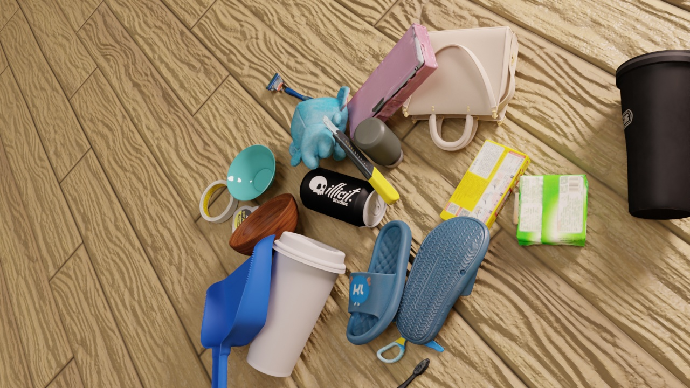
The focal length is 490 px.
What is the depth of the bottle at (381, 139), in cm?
86.0
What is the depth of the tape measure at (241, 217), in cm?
101.0
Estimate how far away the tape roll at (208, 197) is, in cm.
106.4
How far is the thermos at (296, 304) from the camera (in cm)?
83.9
